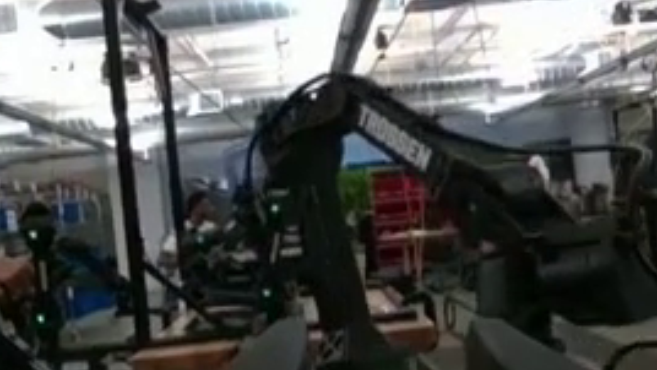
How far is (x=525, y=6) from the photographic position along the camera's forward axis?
219.09 inches

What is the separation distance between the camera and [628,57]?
5771mm

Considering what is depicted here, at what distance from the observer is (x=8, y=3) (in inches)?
196.20

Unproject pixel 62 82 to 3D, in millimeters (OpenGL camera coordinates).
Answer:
(-1769, 681, -5254)

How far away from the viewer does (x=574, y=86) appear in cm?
582.5

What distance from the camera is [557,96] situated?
5.811m

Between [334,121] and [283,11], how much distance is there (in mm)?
4609

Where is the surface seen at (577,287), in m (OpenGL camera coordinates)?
(0.177, -0.074, -0.562)

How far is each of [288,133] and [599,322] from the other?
0.356 meters

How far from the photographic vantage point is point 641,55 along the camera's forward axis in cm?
575.5

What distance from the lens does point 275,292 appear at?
6.733 feet

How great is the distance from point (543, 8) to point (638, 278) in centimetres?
533.6

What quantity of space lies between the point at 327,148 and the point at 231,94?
15.754ft

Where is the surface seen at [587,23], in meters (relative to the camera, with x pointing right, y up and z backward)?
(1.824, 1.139, -5.629)

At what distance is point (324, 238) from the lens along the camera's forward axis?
0.778 metres

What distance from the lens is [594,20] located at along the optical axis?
18.475 feet
